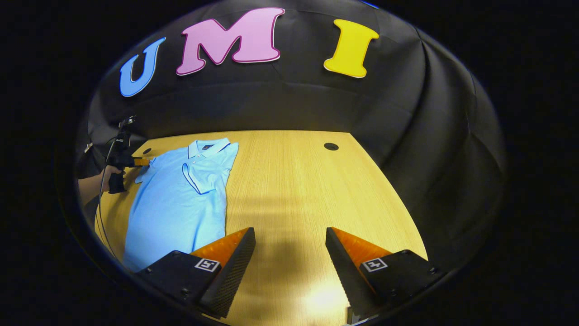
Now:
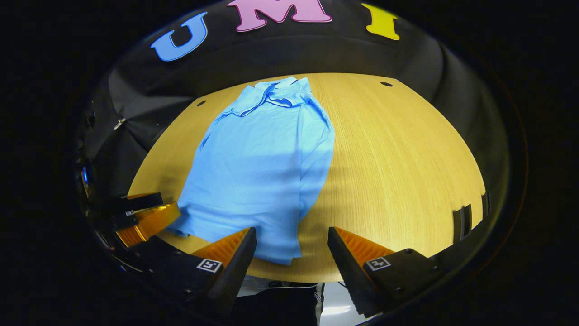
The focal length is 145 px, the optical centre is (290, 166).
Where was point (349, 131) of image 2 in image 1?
hidden
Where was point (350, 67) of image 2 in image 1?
[294, 123]
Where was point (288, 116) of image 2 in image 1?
[193, 205]
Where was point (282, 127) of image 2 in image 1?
[184, 220]
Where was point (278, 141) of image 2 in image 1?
[178, 236]
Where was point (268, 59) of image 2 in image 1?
[207, 112]
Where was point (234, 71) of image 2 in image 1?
[177, 121]
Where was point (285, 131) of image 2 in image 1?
[185, 225]
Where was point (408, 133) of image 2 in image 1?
[320, 236]
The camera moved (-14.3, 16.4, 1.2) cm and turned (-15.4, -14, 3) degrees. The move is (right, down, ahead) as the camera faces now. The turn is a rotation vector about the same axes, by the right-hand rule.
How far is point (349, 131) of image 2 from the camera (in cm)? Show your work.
Same point in image 1: hidden, so can't triangulate
Estimated depth ~ 26.7 cm
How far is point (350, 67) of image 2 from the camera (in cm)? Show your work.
Same point in image 1: (294, 123)
Lens distortion: too large to triangulate
Estimated depth ~ 47.6 cm
